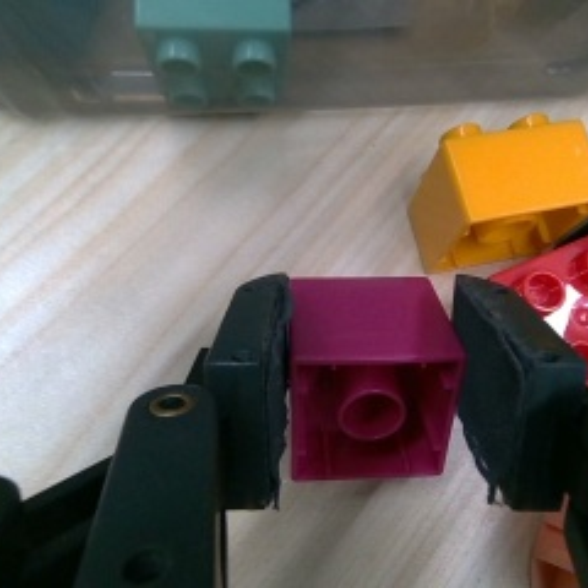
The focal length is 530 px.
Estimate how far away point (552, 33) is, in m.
0.117
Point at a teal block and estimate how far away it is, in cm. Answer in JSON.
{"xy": [216, 42], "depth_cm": 11.0}
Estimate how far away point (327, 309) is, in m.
0.095
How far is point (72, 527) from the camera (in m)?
0.065
